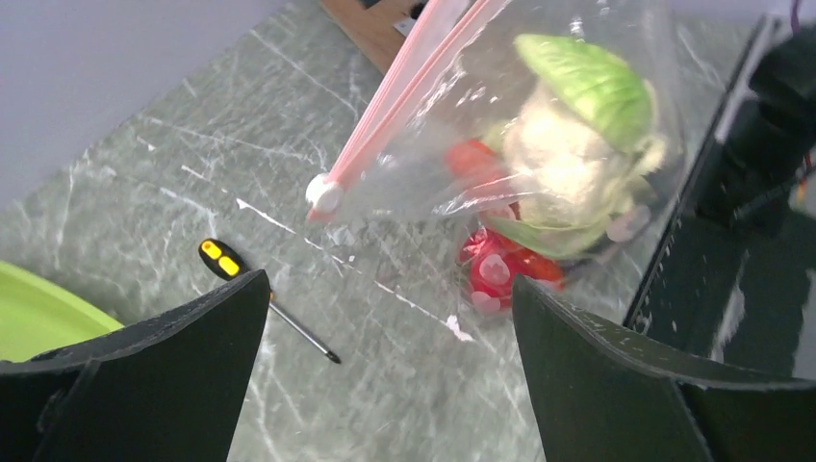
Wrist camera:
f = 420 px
The gripper needs to line up with the bag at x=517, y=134; what side-to-side move does that take? A rough figure will do.

Right by 66 millimetres.

how much further does the gripper need to advance to be level with the bag
A rough figure will do.

107 millimetres.

